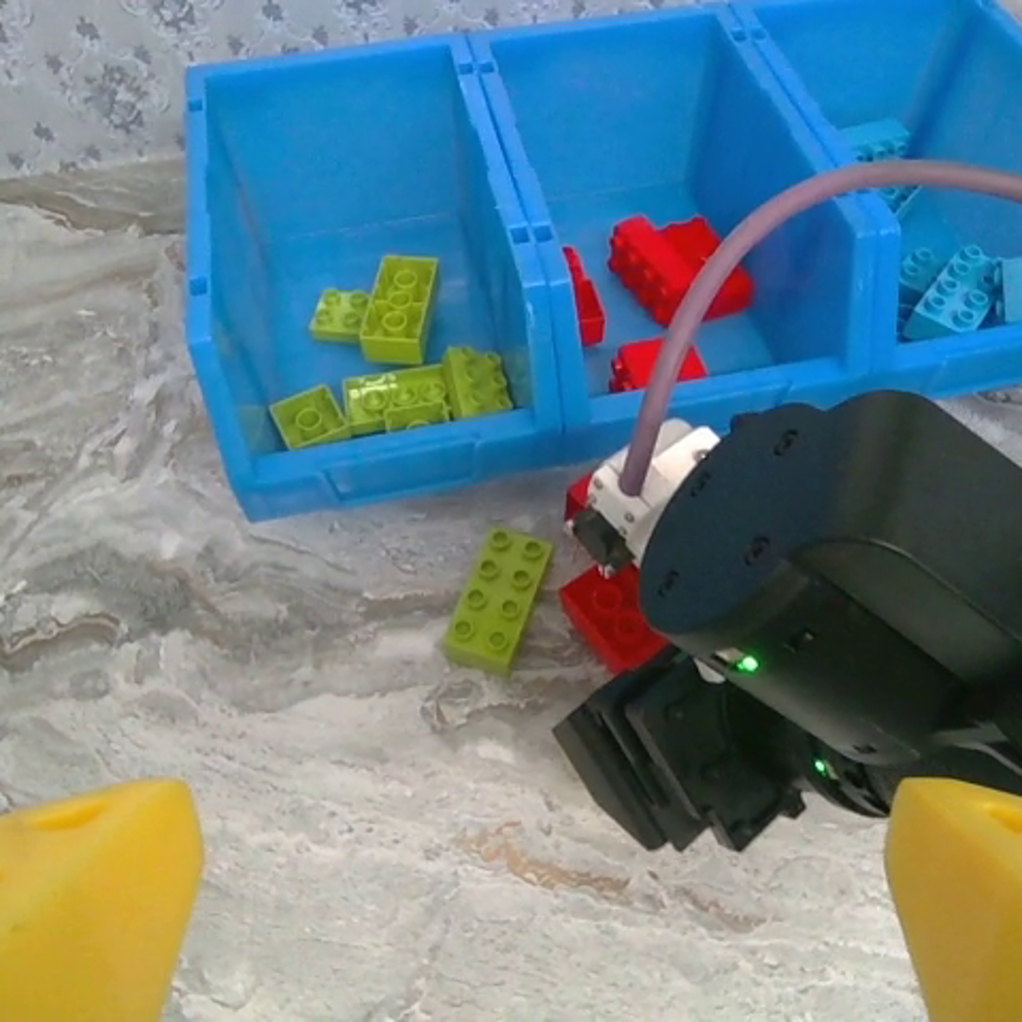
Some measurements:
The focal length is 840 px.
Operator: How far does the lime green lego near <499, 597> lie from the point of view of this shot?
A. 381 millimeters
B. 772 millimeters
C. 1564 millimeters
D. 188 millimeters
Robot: A.
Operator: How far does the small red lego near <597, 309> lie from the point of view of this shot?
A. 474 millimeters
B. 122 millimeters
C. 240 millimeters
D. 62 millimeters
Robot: A.
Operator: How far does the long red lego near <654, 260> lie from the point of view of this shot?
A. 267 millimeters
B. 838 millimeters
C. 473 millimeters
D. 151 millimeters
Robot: C.
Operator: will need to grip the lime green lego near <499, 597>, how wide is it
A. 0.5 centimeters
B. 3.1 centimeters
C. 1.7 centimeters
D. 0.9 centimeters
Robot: B.
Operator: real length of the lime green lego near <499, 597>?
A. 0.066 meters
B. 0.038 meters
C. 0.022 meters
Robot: A.
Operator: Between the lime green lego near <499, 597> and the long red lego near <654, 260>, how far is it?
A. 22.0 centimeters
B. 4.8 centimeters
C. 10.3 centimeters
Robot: A.
